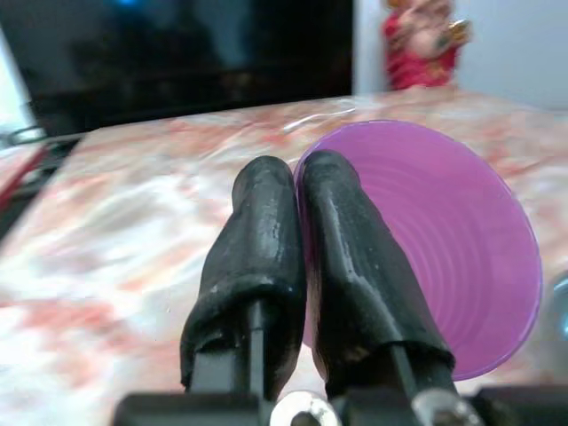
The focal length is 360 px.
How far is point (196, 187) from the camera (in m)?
0.482
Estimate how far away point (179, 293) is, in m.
0.298
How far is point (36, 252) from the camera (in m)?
0.366
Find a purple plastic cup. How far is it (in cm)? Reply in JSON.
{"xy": [460, 226], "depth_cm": 12.3}
